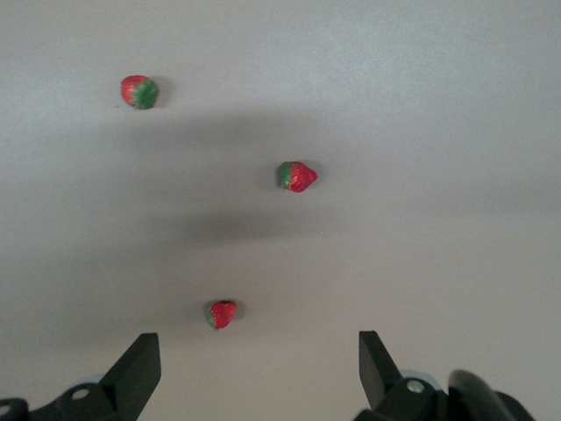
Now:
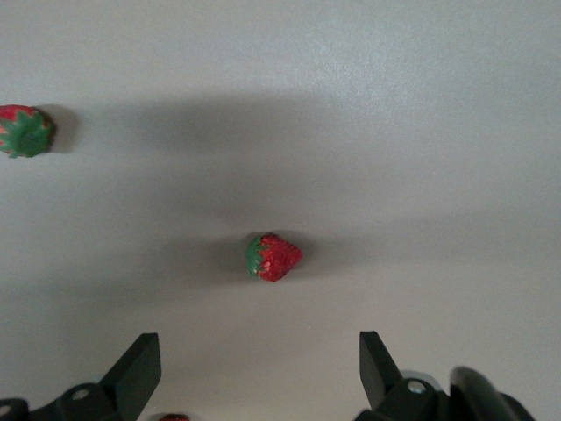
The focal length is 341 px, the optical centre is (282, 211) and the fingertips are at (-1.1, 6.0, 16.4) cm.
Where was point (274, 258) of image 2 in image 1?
[299, 173]
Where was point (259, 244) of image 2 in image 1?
[289, 166]
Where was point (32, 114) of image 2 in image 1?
[148, 81]
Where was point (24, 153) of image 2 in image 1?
[143, 105]
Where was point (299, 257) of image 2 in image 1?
[316, 177]
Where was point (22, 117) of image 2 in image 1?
[144, 83]
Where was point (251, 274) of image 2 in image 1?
[284, 186]
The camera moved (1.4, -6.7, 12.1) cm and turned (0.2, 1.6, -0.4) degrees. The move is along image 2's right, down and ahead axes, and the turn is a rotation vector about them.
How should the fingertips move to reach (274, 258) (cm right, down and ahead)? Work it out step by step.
Match in image 1: (299, 173)
Lens distortion: small
Corrected for the turn = (299, 173) rotated by (-0.2, -1.6, 0.4) degrees = (290, 174)
Shift in y = 174 - 258 = -84 px
Pixels from centre = 174 - 211 = -37 px
Depth = (focal length * move down - pixels from centre * move ahead) / shift = (341 * (-6.7) - (-37) * 12.1) / (-84) = (-2284.7 - (-447.7)) / (-84) = -1837 / (-84) = 21.9 cm
Right of the camera = (x - centre x) * depth / focal length = (274 - 282) * 21.9 / 341 = -0.5 cm
Down from the camera = (y - centre y) * depth / focal length = (258 - 211) * 21.9 / 341 = 3.0 cm
From the fingertips = (right, down, depth) - fingertips = (-0.5, 3.0, 21.9) - (-1.1, 6.0, 16.4) = (0.6, -3.0, 5.5) cm
Is that point where the fingertips would close? no
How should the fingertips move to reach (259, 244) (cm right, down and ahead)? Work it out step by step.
Match in image 1: (289, 166)
Lens distortion: small
Corrected for the turn = (289, 166) rotated by (-0.2, -1.6, 0.4) degrees = (280, 167)
Shift in y = 167 - 244 = -77 px
Pixels from centre = 167 - 211 = -44 px
Depth = (focal length * move down - pixels from centre * move ahead) / shift = (341 * (-6.7) - (-44) * 12.1) / (-77) = (-2284.7 - (-532.4)) / (-77) = -1752.3 / (-77) = 22.8 cm
Right of the camera = (x - centre x) * depth / focal length = (259 - 282) * 22.8 / 341 = -1.5 cm
Down from the camera = (y - centre y) * depth / focal length = (244 - 211) * 22.8 / 341 = 2.2 cm
From the fingertips = (right, down, depth) - fingertips = (-1.5, 2.2, 22.8) - (-1.1, 6.0, 16.4) = (-0.4, -3.8, 6.4) cm
Is that point where the fingertips would close? no
